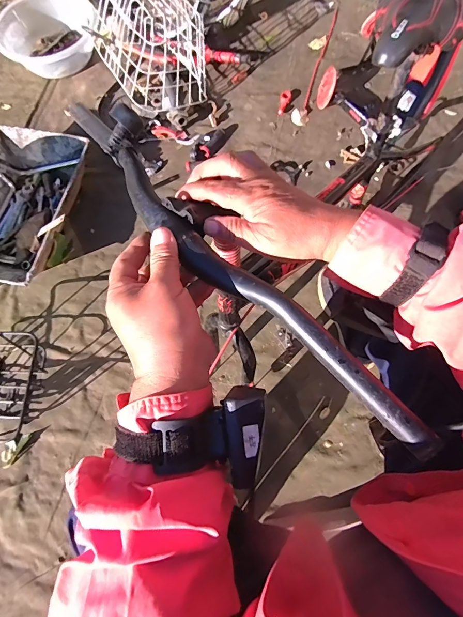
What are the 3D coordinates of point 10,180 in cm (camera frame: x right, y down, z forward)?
(-67.3, -38.9, 102.5)

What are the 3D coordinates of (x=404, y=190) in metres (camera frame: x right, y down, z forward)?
(0.508, -0.347, 0.990)

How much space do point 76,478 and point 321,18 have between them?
5.121 ft

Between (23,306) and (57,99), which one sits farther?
(57,99)

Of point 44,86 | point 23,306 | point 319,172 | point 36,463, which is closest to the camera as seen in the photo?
point 36,463

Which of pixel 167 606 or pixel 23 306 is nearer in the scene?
pixel 167 606

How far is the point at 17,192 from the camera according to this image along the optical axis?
40.57 inches

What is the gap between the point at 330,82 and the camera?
40.03 inches

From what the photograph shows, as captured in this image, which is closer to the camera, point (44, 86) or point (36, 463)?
point (36, 463)

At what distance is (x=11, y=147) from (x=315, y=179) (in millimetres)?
912

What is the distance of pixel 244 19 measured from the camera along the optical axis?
1.196 m

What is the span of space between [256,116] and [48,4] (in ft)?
2.608

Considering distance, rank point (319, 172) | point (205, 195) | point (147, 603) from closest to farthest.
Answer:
point (147, 603) → point (205, 195) → point (319, 172)

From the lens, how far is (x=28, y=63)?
1.122 metres

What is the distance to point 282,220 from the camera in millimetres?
288

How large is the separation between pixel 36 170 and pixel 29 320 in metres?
0.474

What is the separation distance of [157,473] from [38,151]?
110.1cm

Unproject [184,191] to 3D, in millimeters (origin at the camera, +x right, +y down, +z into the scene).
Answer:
(-45, -110, 318)

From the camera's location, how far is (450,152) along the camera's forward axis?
984 mm

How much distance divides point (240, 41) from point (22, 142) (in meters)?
0.816

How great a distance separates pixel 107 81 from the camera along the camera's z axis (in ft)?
3.828

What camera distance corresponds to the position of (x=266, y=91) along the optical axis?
1.134m

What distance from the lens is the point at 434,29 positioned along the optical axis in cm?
44.7
